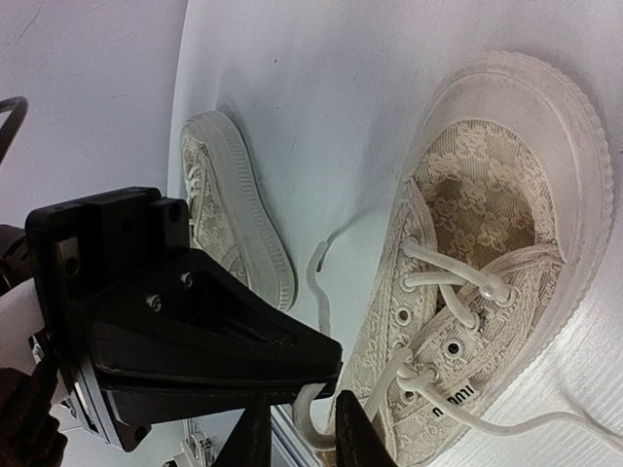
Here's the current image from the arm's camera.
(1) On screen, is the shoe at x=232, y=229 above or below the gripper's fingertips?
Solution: The shoe at x=232, y=229 appears above the gripper's fingertips in the photo.
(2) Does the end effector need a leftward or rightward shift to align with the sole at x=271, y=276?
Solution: Left!
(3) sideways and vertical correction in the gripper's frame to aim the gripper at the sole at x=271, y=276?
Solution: Shift 3.2 centimeters left and 7.9 centimeters down.
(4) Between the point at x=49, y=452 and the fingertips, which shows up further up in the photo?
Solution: In the photo, the fingertips appear further up.
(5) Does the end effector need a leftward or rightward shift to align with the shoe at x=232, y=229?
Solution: Left!
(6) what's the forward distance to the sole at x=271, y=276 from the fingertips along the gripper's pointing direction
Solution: 18.8 centimeters in the pointing direction.
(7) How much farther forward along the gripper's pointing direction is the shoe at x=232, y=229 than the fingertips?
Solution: Approx. 21.1 centimeters.
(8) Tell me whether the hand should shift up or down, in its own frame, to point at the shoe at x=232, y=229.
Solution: The gripper should go down.
